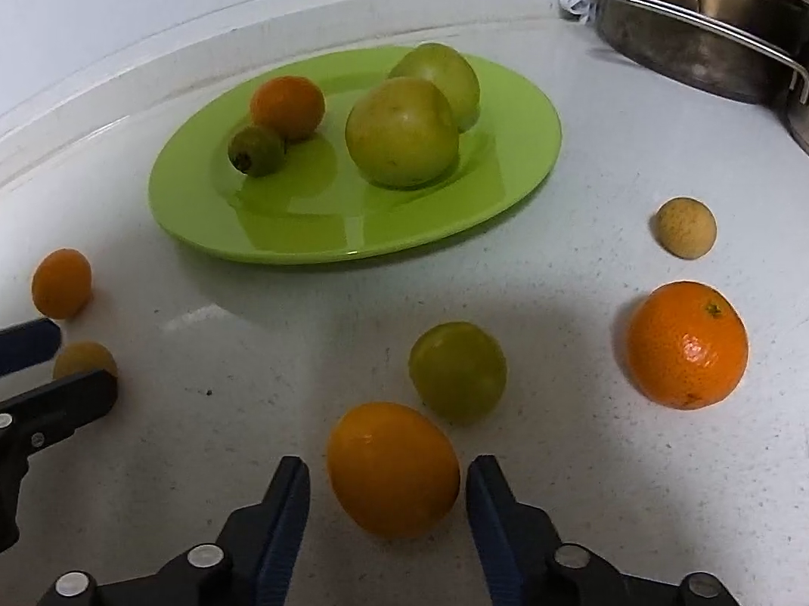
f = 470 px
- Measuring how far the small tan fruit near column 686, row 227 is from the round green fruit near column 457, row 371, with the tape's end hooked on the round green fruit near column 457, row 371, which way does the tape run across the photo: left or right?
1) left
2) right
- 2
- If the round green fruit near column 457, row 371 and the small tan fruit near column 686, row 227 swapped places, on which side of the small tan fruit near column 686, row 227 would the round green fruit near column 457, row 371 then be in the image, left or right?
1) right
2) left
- 1
